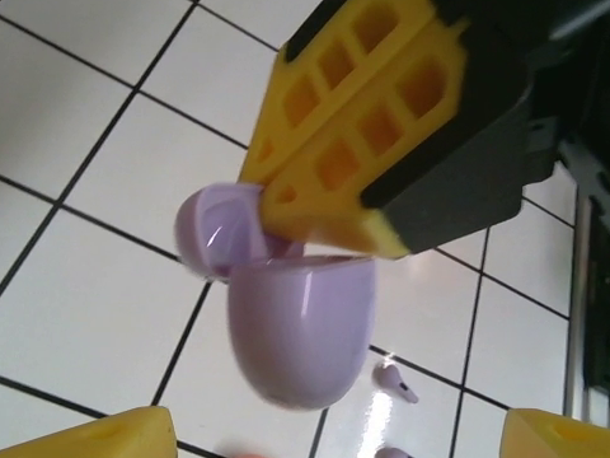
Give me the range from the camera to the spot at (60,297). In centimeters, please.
28.7 centimeters
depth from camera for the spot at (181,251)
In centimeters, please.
10.2 centimeters
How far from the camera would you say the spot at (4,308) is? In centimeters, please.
27.4 centimeters
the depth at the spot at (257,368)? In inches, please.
3.6 inches
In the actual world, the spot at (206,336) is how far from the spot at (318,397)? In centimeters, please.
22.3 centimeters
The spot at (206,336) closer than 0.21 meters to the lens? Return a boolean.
False
